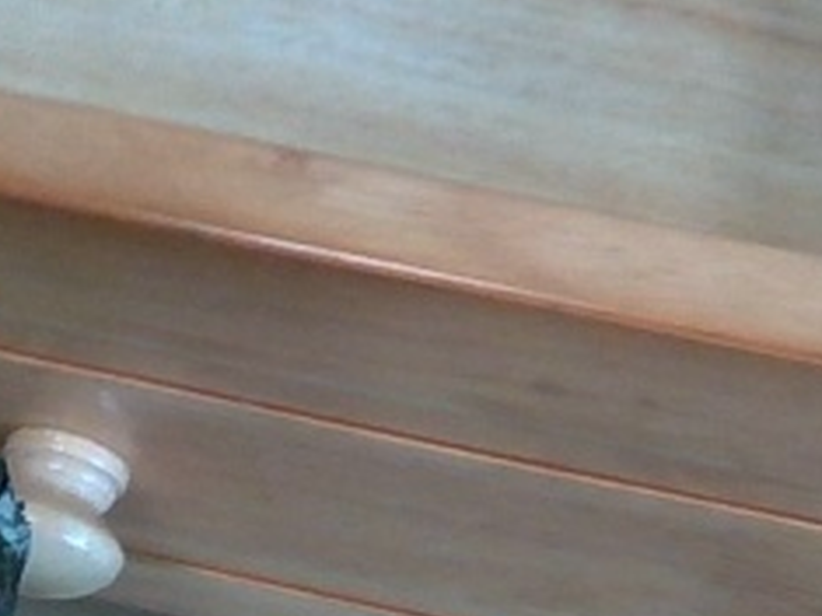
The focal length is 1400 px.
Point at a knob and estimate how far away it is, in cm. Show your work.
Pixel: (68, 477)
Opposite edges: (66, 432), (66, 596)
Apparent span = 596 - 432 = 164 px
Actual span ≈ 2.3 cm
Depth = focal length · actual span / apparent span = 1400 · 2.3 / 164 = 19.6 cm
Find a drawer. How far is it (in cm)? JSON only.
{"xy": [557, 8], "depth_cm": 31.6}
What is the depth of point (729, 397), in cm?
15.5
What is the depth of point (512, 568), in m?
0.21
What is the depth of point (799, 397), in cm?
15.2
